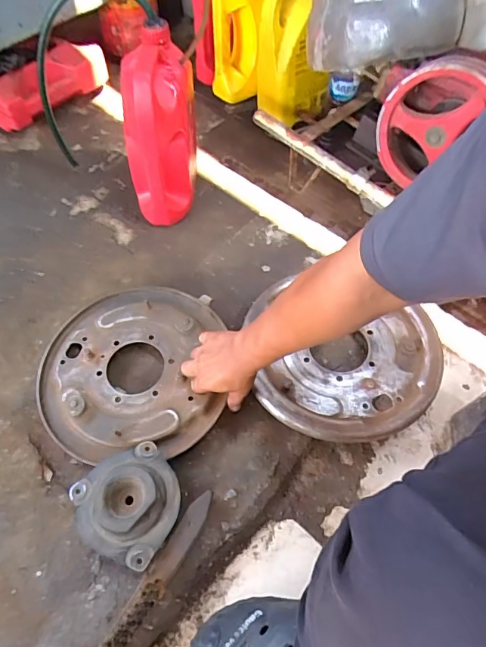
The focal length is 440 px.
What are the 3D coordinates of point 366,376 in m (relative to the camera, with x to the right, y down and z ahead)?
(0.185, 0.080, 0.662)

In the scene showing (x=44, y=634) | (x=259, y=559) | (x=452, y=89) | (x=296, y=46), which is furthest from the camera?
(x=296, y=46)

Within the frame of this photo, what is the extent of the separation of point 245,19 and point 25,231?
59.4 centimetres

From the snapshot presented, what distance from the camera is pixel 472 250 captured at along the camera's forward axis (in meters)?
0.282

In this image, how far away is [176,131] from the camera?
731 mm

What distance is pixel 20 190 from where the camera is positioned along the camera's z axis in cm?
86.5

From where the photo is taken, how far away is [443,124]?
622 mm

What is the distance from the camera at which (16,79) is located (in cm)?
88.7

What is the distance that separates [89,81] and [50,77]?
98 millimetres

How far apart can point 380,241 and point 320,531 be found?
432 millimetres

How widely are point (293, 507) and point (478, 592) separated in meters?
0.481

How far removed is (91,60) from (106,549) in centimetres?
99.0

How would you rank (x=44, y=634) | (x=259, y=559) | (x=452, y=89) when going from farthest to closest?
(x=452, y=89)
(x=259, y=559)
(x=44, y=634)

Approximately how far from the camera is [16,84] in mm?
887

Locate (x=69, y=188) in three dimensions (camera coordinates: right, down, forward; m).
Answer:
(-0.355, -0.275, 0.894)

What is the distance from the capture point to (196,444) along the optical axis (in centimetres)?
63.6

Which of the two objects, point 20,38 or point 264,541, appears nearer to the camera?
point 264,541

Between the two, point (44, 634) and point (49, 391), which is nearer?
point (44, 634)

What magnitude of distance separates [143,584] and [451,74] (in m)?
0.767

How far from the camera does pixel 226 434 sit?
0.642 m

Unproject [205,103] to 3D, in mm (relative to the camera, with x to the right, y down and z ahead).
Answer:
(-85, -499, 1015)

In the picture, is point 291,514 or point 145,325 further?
point 145,325

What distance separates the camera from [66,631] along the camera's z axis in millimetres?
490
